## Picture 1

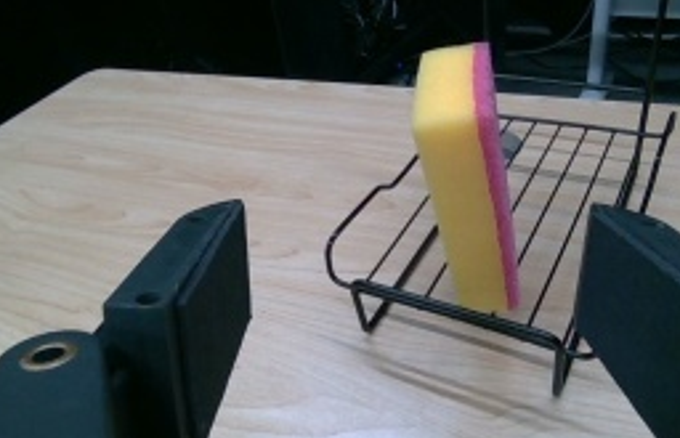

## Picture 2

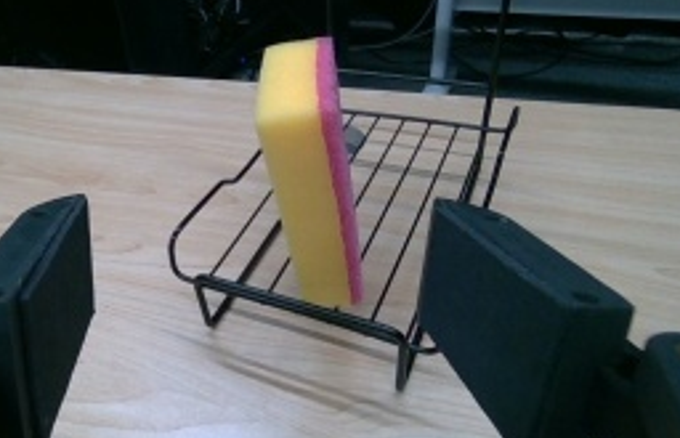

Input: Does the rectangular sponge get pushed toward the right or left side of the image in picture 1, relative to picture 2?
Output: Right
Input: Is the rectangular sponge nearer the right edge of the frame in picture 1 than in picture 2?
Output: Yes
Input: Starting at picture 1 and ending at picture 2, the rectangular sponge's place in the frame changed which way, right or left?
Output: Left
